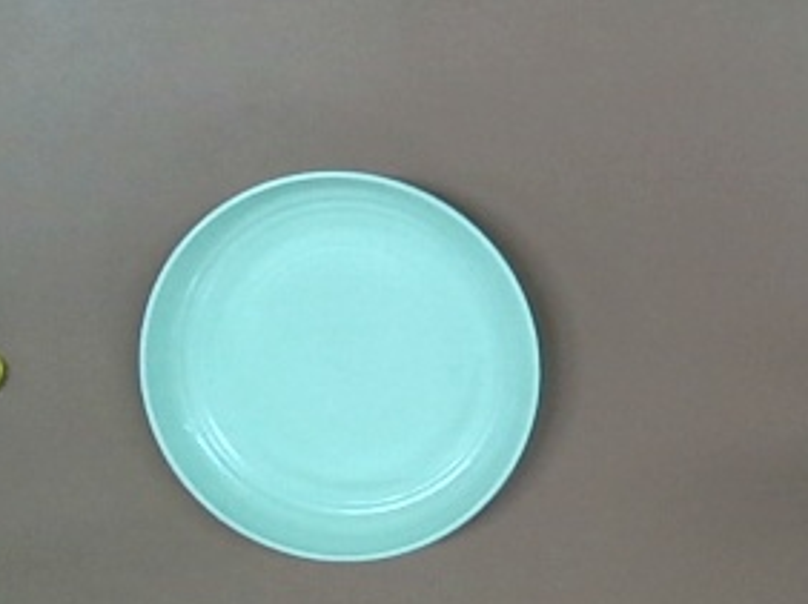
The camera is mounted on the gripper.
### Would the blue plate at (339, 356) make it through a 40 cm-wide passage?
yes

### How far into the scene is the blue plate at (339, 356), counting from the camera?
56.9 cm

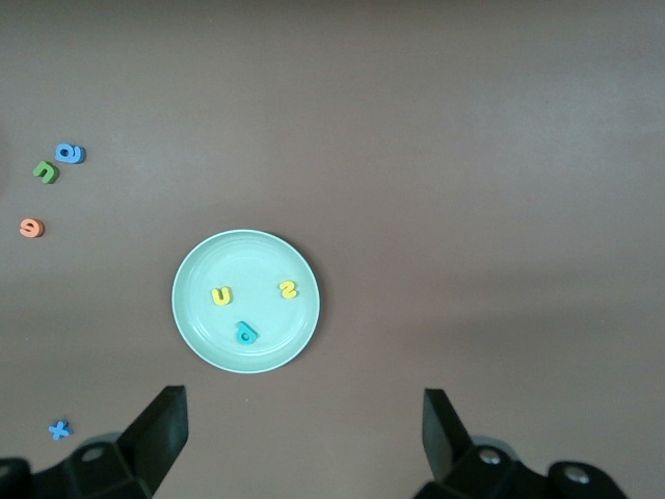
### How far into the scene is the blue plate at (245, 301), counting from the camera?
56.0 cm

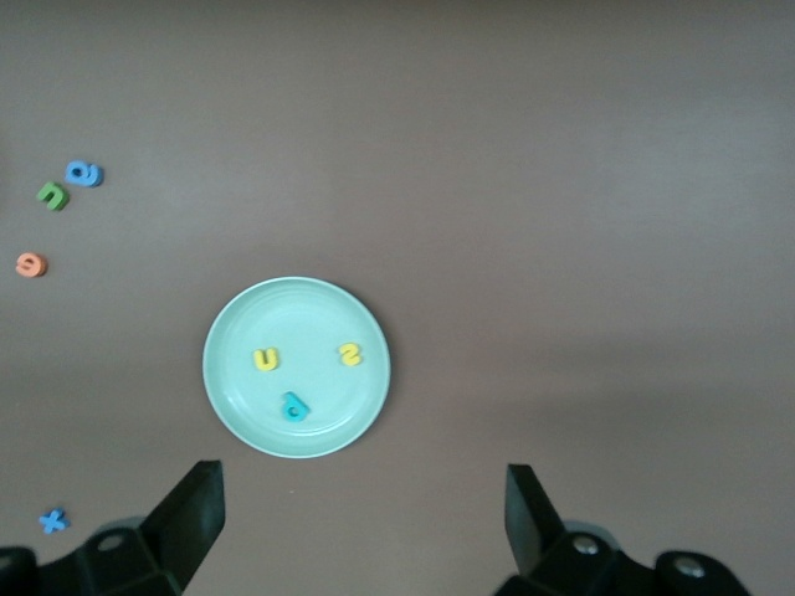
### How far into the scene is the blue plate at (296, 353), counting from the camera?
53.1 cm

